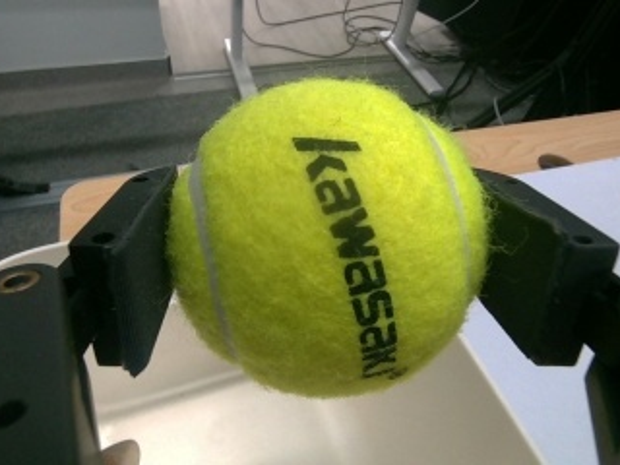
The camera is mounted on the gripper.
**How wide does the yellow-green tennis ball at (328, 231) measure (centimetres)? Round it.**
7cm.

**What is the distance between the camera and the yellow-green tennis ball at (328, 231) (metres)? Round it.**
0.08m.

